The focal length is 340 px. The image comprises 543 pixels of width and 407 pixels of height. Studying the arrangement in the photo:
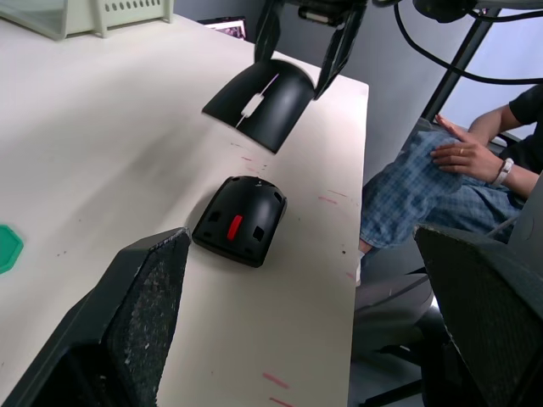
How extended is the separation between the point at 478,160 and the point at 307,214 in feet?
2.226

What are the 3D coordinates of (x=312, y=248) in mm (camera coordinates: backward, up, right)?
(-287, -34, 34)

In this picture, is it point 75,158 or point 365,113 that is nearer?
point 75,158

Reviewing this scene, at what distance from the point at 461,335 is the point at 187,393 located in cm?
14.7

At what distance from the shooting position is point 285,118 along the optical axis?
25.1 cm

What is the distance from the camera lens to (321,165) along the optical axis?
1.310 feet

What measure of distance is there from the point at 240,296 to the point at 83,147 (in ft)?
0.691

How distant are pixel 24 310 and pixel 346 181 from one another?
31.6 centimetres

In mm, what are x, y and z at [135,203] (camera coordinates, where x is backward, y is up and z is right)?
(-271, 5, -112)

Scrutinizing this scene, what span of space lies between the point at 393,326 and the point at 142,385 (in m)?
0.426

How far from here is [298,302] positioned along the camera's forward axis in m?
0.239

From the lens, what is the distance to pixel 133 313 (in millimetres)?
64

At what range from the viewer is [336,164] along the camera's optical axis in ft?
1.347

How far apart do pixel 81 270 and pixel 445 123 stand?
3.341 feet

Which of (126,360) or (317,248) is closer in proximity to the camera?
(126,360)

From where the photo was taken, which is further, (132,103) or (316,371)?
(132,103)

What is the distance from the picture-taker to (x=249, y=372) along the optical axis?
19.2cm

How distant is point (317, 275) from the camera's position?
10.38 inches

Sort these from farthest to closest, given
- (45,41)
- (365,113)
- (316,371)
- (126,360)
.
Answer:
(365,113)
(45,41)
(316,371)
(126,360)

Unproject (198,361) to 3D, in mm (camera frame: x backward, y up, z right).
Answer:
(-189, -86, -42)

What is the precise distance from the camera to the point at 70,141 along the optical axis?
0.310 meters

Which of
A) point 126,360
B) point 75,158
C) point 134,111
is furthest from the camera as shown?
point 134,111

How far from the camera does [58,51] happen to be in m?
0.449
